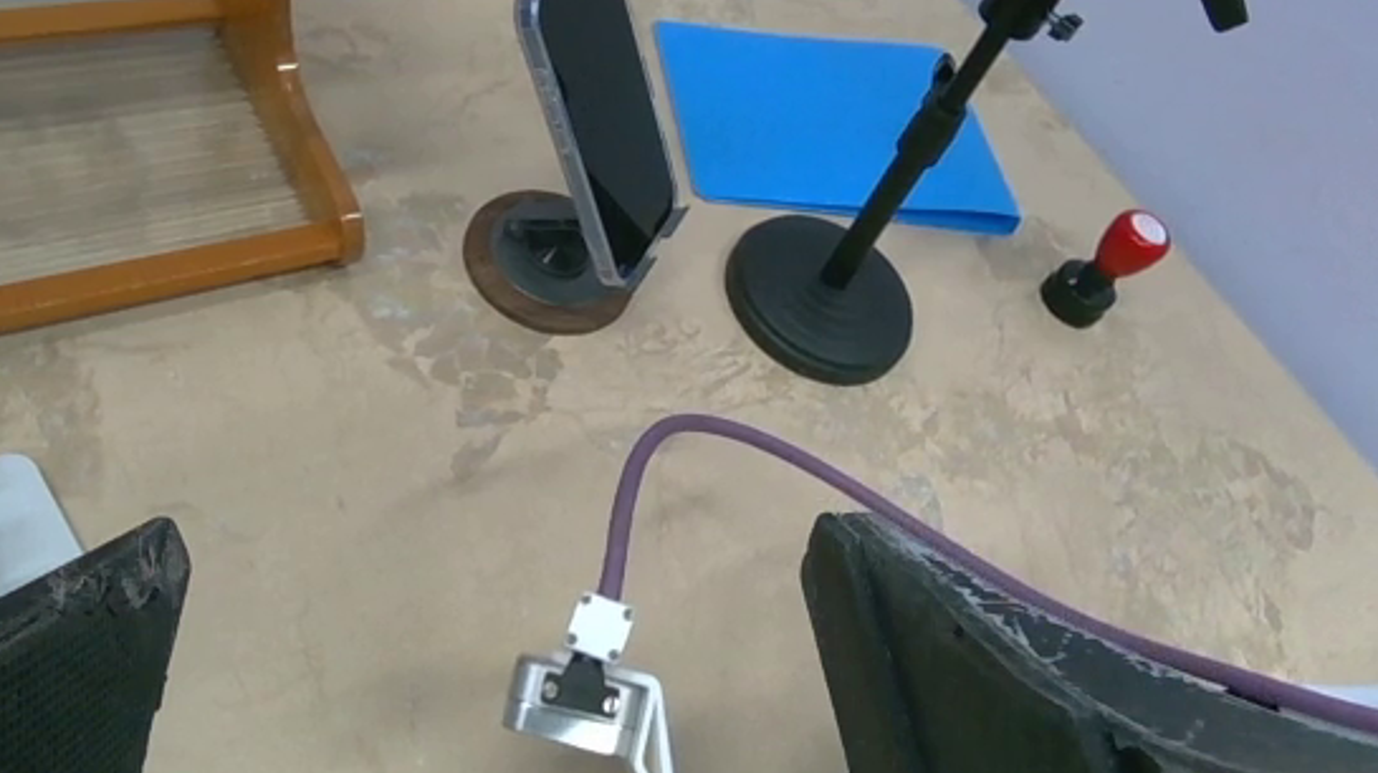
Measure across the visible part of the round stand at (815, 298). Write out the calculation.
Physical size ≈ 11.0 cm
Edge pixels: (735, 245), (902, 356)
Size in pixels = √((902 - 735)² + (356 - 245)²) = 201 px
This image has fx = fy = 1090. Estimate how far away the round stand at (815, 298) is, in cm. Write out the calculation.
Distance = focal length × physical size / size in pixels = 1090 × 11.0 / 201 = 59.7 cm
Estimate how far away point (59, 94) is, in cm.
54.1
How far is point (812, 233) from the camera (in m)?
0.634
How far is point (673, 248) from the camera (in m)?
0.615
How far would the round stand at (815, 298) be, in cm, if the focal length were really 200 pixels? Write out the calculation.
Distance = focal length × physical size / size in pixels = 200 × 11.0 / 201 = 10.9 cm
